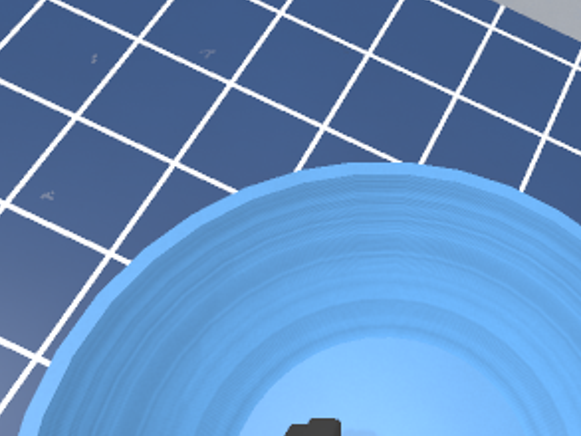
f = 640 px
Q: Depth to the bowl at (272,335), please.
A: ~14.9 centimetres
Q: Depth to pixel (528,125), please.
A: ~18.0 centimetres
Q: Depth to pixel (12,50), please.
A: ~19.6 centimetres
Q: Depth to pixel (478,224), please.
A: ~13.9 centimetres
Q: Depth to pixel (278,76), please.
A: ~19.0 centimetres
Q: Depth to pixel (92,106), please.
A: ~18.8 centimetres
Q: dist the bowl at (272,335) to pixel (349,327)?
A: ~1.8 centimetres
